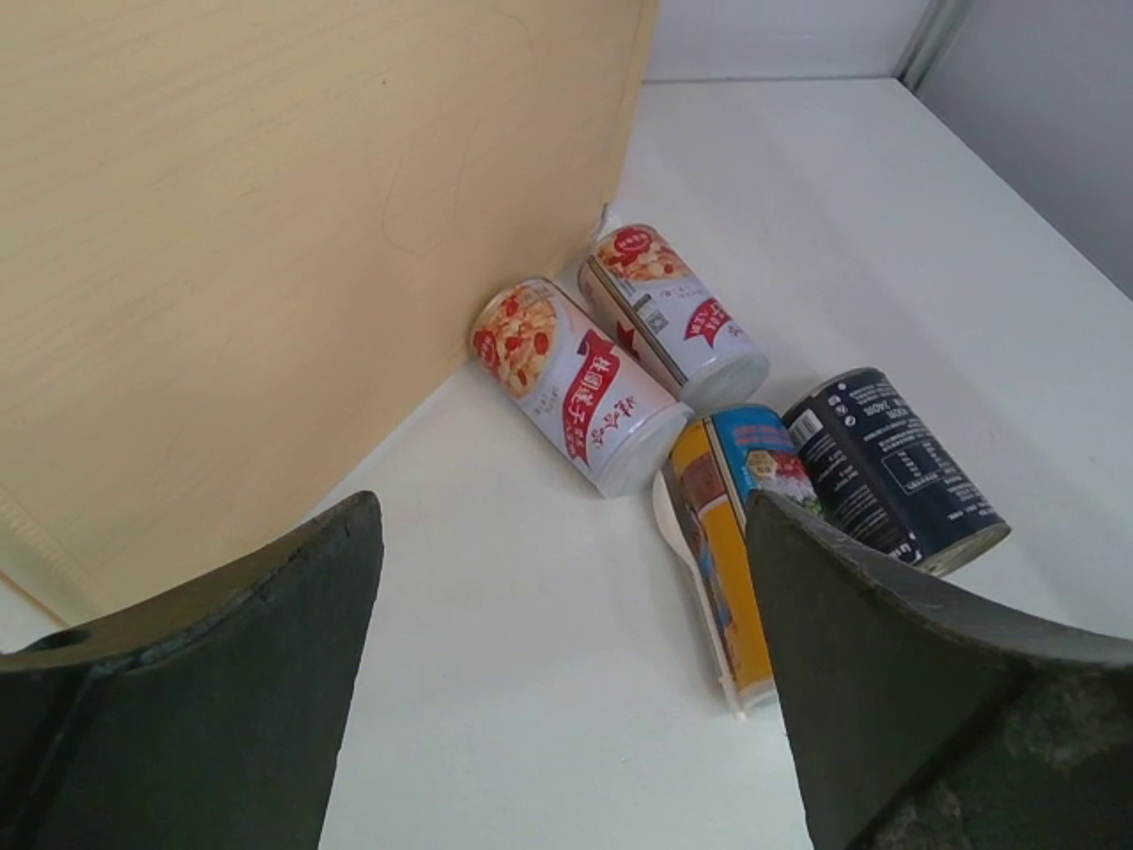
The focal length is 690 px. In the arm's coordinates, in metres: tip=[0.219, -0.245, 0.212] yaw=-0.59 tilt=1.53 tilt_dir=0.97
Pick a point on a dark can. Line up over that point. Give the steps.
Dark can: at (891, 487)
Going straight down, the gripper lands at: (489, 736)
Gap right in the image ≈ 0.188 m
Gap up in the image ≈ 0.105 m
Image right, in the arm's axes = (cos(yaw), sin(yaw)) = (cos(-0.59), sin(-0.59)) = (0.831, -0.556)
Image up, in the arm's axes = (-sin(yaw), cos(yaw)) = (0.556, 0.831)
Move = gap right · image right + gap up · image up = 0.188 · (0.831, -0.556) + 0.105 · (0.556, 0.831) = (0.215, -0.017) m
Target = tip + move = (0.219, -0.245) + (0.215, -0.017) = (0.434, -0.262) m
Length of the move = √(0.215² + (-0.017)²) = 0.216 m
Lined up to begin with (within 0.02 m)? 0.216 ≥ 0.02, so no
